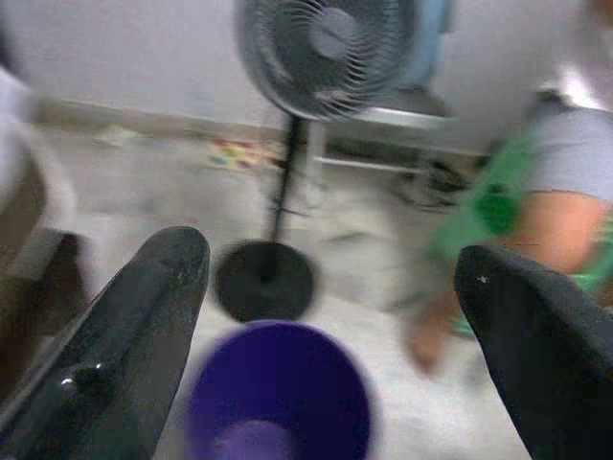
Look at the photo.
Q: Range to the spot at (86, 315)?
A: 0.063 m
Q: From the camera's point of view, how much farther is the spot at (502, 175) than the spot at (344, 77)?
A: 0.445 m
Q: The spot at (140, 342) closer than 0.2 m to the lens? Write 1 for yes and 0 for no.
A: 1
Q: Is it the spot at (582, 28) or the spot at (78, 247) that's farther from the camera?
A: the spot at (582, 28)
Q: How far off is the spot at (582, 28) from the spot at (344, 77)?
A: 0.554 m
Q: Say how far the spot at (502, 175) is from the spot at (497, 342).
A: 1.063 m
